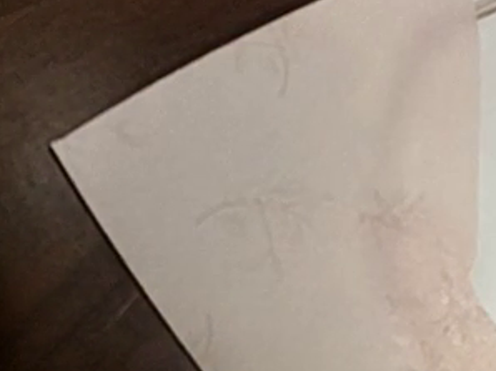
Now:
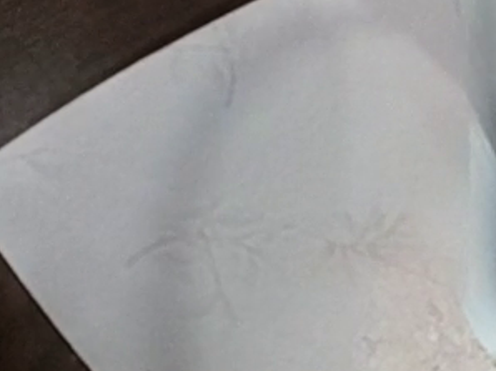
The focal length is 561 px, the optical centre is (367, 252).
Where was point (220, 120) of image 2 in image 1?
[273, 101]
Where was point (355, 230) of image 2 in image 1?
[384, 203]
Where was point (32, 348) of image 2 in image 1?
[105, 283]
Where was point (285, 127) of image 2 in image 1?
[328, 110]
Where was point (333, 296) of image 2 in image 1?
[363, 259]
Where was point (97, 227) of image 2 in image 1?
[167, 184]
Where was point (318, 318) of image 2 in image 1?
[350, 276]
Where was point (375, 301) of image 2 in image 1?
[399, 266]
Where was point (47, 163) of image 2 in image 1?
[127, 128]
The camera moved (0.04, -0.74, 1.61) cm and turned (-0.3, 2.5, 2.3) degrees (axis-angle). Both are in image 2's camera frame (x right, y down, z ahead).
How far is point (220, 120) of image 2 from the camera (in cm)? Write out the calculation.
Match in image 1: (273, 101)
Lens distortion: too large to triangulate
Depth ≈ 9.2 cm
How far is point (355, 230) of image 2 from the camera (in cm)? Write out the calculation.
Match in image 1: (384, 203)
Lens distortion: small
Without the rotation = (384, 203) rotated by (0.3, -2.5, -2.3) degrees = (357, 200)
Parallax in y = 200 - 230 = -30 px
Pixels from centre = 200 - 252 = -52 px
Depth = (focal length × move down - pixels from centre × move ahead) / parallax = (561 × (-0.74) - (-52) × 1.61) / (-30) = (-415.14 - (-83.72)) / (-30) = -331.42 / (-30) = 11.0 cm
